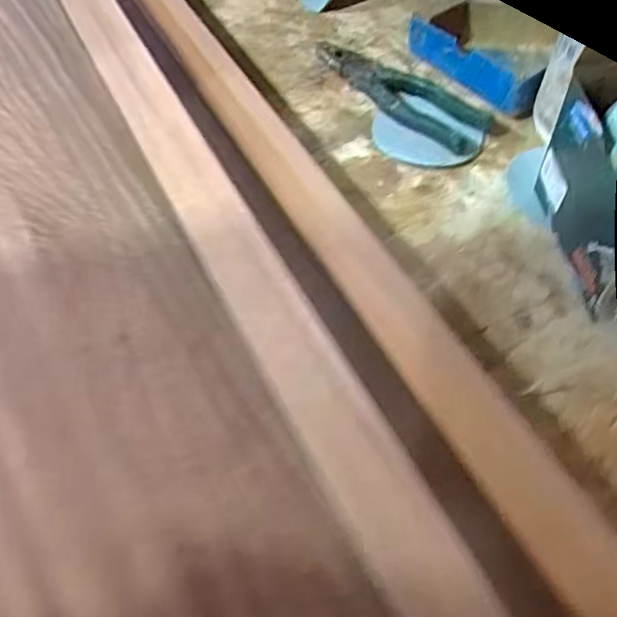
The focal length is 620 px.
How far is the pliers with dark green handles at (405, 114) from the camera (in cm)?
59.3
